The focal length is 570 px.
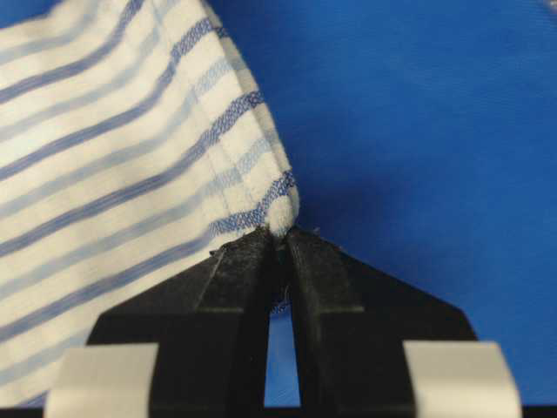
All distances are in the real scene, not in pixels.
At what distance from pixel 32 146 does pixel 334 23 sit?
0.12m

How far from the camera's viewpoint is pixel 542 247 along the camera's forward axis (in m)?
0.20

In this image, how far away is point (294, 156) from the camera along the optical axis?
0.20 m

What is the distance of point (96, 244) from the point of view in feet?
0.62

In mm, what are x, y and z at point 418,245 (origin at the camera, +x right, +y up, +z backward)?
(50, -10, -196)

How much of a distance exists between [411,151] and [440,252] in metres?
0.04

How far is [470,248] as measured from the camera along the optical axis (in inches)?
7.72

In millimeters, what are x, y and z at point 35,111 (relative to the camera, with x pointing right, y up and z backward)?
(-84, 37, -197)

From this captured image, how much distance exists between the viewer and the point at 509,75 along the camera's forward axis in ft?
0.68

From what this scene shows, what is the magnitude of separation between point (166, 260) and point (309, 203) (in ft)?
0.17

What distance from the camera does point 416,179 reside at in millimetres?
199

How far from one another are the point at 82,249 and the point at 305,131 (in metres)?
0.09

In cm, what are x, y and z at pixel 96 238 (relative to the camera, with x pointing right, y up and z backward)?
(-6.0, -0.7, -19.0)

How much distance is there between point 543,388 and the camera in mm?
189

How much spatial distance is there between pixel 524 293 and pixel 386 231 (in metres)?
0.05

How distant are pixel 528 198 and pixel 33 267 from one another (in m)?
0.17

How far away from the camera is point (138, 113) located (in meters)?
0.20

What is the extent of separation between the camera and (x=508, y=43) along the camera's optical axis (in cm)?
20.9
